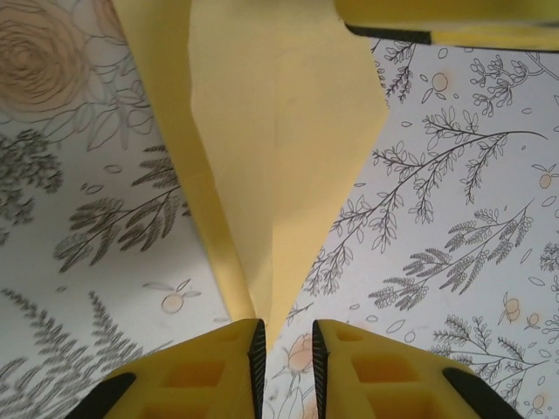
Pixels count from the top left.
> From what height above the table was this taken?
5.6 inches
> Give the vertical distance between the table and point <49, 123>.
0.0 inches
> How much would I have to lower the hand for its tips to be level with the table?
2.2 inches
